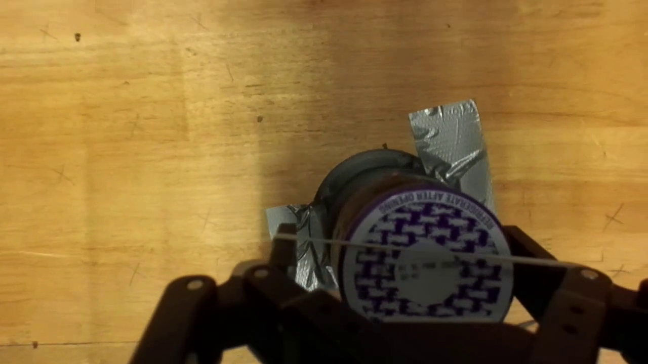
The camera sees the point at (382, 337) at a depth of 7.9 centimetres.
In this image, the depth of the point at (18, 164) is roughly 27.4 centimetres.
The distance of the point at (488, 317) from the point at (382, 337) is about 9.1 centimetres.
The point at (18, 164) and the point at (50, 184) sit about 2.7 centimetres from each other.
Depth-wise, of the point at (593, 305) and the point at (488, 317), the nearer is the point at (593, 305).
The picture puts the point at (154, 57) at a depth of 26.5 centimetres.
